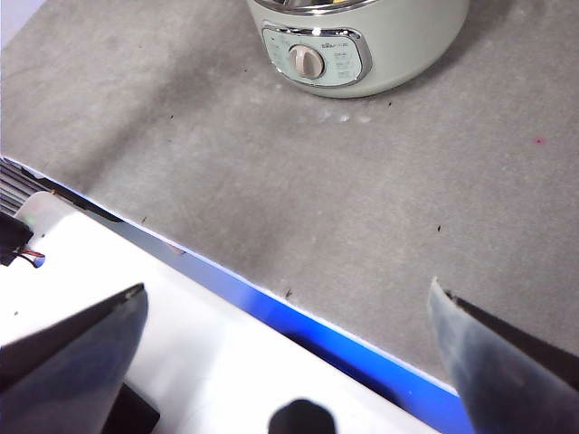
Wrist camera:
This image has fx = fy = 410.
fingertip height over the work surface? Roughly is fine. 10 inches
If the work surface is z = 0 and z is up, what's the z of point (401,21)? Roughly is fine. 4 inches
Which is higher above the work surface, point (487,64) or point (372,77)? Point (372,77)
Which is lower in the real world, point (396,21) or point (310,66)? Point (310,66)
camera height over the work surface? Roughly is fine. 15 inches
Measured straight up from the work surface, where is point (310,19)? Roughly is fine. 5 inches
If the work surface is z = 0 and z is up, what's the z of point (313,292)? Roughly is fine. 0 inches
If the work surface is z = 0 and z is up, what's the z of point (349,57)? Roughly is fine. 3 inches
